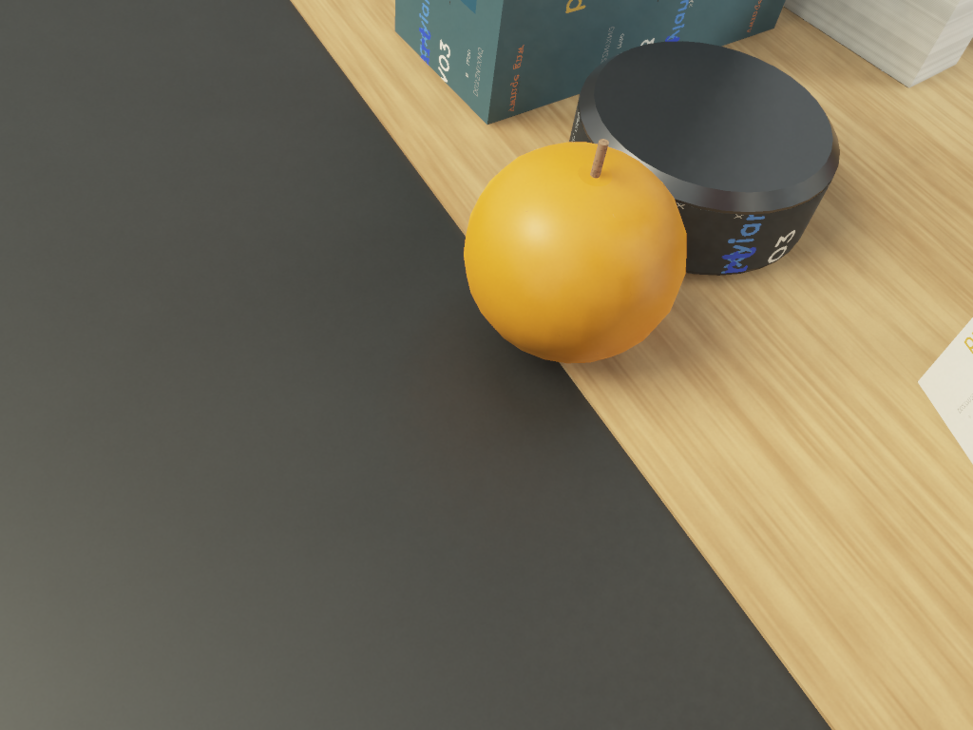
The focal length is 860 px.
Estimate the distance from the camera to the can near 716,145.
263 millimeters
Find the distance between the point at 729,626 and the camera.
208 millimeters
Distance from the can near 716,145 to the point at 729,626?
142 millimeters
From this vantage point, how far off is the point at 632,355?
254 millimeters
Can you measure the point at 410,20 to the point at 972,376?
231 millimeters
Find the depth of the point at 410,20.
328 millimeters
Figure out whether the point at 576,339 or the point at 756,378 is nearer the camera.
the point at 576,339
